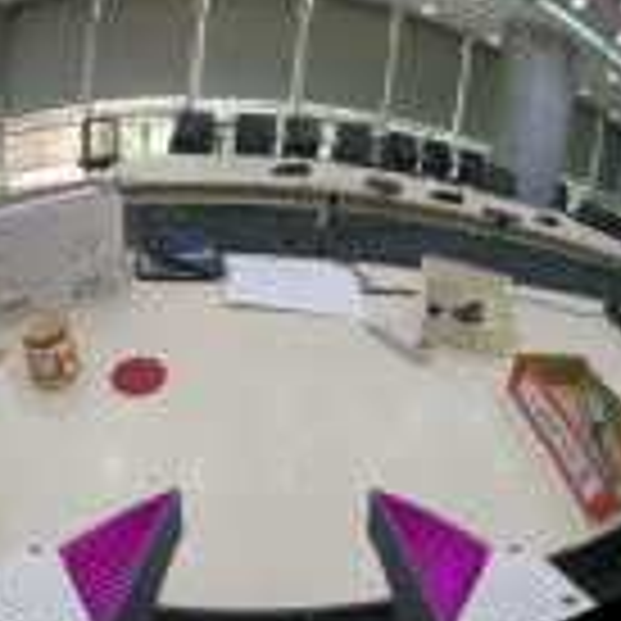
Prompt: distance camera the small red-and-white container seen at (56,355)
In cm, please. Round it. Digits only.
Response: 48

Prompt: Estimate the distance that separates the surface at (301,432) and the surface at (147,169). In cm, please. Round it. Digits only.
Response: 202

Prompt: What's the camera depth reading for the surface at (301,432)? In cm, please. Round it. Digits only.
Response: 52

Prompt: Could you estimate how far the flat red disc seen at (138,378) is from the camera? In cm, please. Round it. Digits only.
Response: 56

